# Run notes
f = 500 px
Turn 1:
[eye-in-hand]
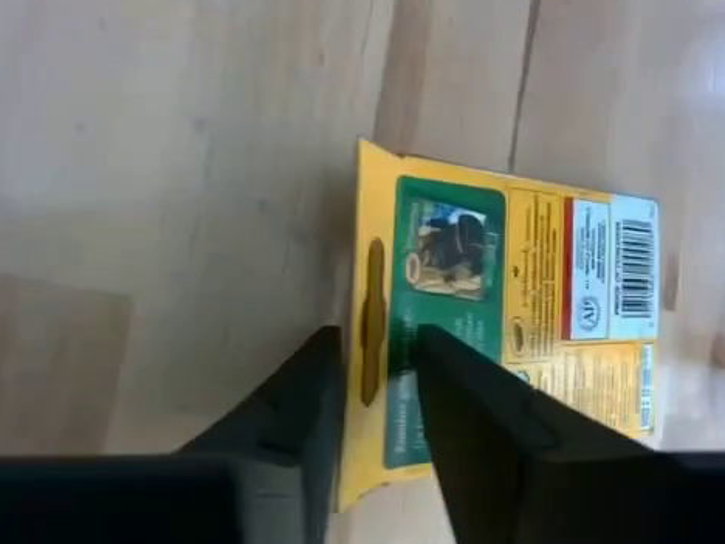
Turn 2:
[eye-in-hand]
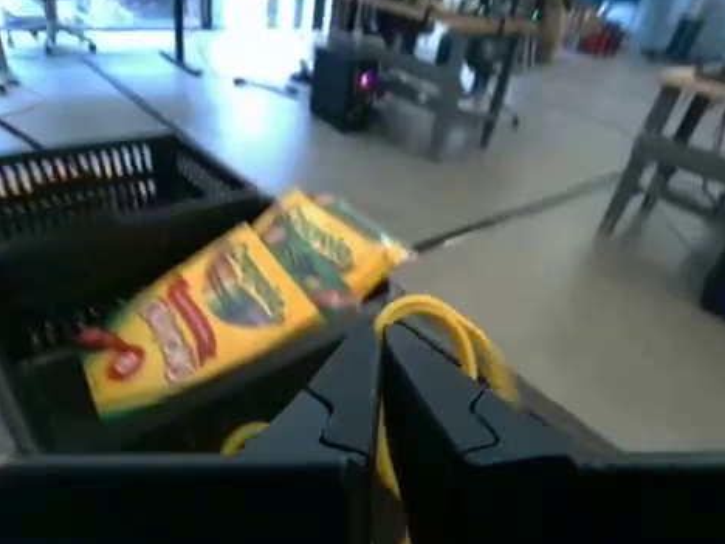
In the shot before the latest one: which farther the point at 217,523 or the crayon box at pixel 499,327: crayon box at pixel 499,327
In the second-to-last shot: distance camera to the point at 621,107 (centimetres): 16.8
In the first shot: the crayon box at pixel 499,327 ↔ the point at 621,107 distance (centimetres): 9.8
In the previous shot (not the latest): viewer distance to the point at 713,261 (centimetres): 19.6
